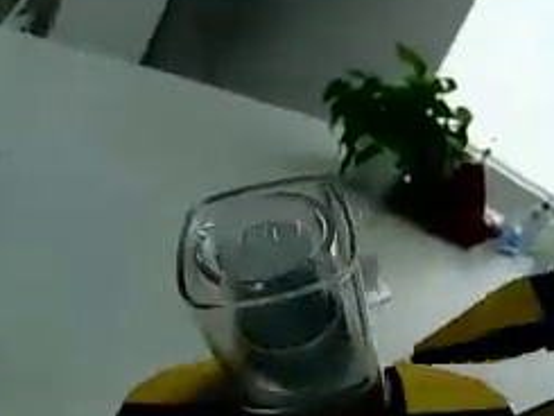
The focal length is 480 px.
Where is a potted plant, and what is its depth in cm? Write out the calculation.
Position in the image: (403, 123)
Edge pixels: (342, 169), (467, 137)
Size in the image = sqrt((467 - 342)**2 + (169 - 137)**2) = 129 px
True size ~ 30.1 cm
Distance = focal length * true size / size in the image = 480 * 30.1 / 129 = 112.0 cm
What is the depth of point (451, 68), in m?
2.543
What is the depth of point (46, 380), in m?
0.247
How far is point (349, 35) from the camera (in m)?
2.877
